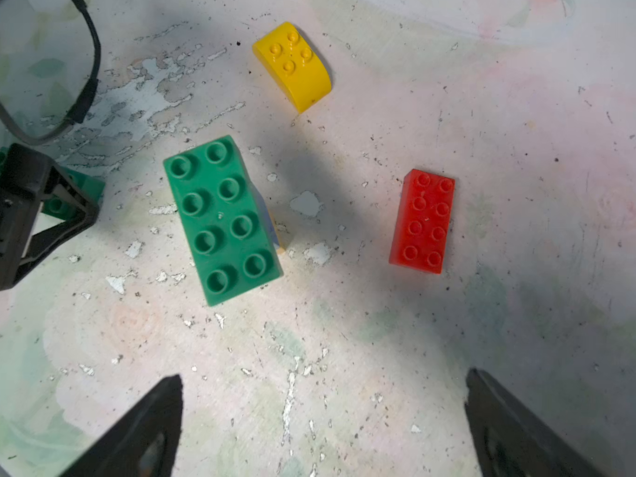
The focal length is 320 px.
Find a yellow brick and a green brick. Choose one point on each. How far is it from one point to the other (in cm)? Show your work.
Yellow brick: at (283, 51), depth ≈ 23.6 cm
Green brick: at (224, 218), depth ≈ 13.5 cm
Difference in the image plane ≈ 11.4 cm
Depth difference = 23.6 - 13.5 = 10.1 cm
Distance = sqrt(difference in the image plane^2 + depth difference^2) = sqrt(11.4^2 + 10.1^2) = 15.2 cm
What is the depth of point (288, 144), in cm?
24.3
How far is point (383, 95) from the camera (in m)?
0.254
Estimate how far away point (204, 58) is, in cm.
25.3
